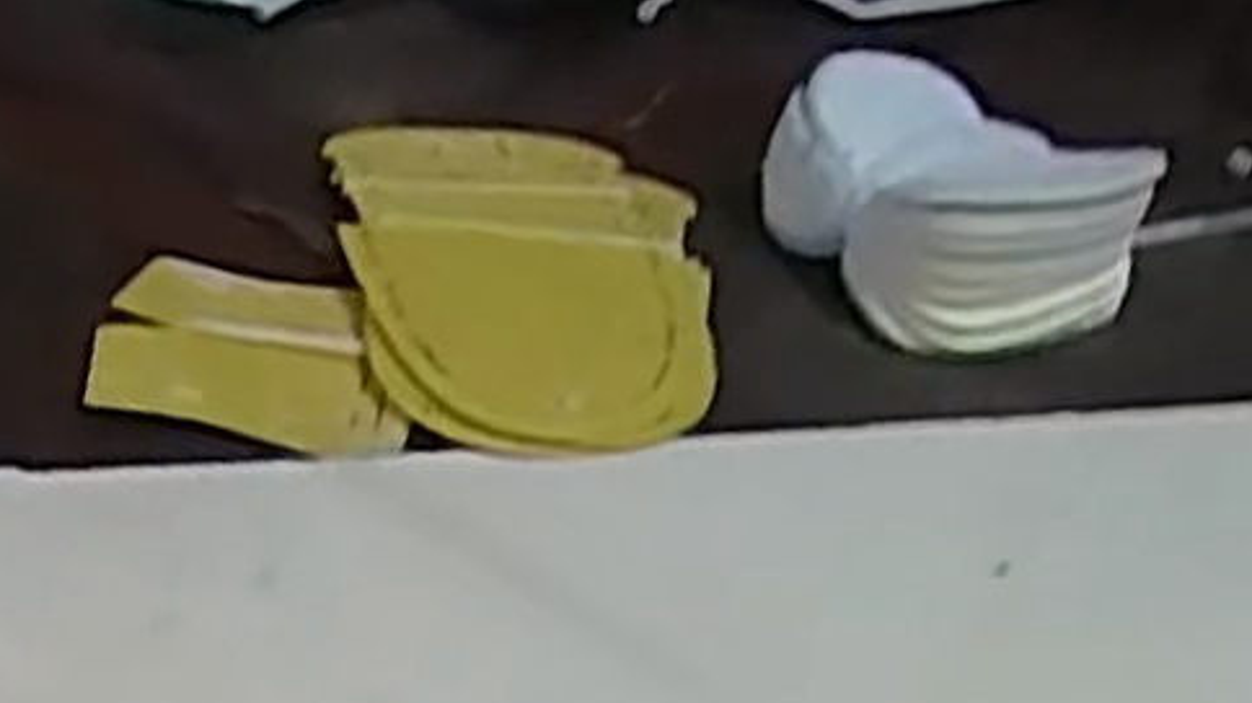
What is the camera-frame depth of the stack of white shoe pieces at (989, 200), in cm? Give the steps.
Edges: (766, 143), (1131, 280)
True size across the line of sight: about 11.6 cm
Size in the image = sqrt((1131 - 766)^2 + (280 - 143)^2) = 390 px
Focal length: about 1970 px
Distance = focal length * true size / size in the image = 1970 * 11.6 / 390 = 58.6 cm
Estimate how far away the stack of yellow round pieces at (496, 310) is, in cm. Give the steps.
Edges: (350, 275), (711, 275)
True size across the line of sight: about 10.3 cm
Size in the image = 711 - 350 = 361 px
Distance = focal length * true size / size in the image = 1970 * 10.3 / 361 = 56.2 cm
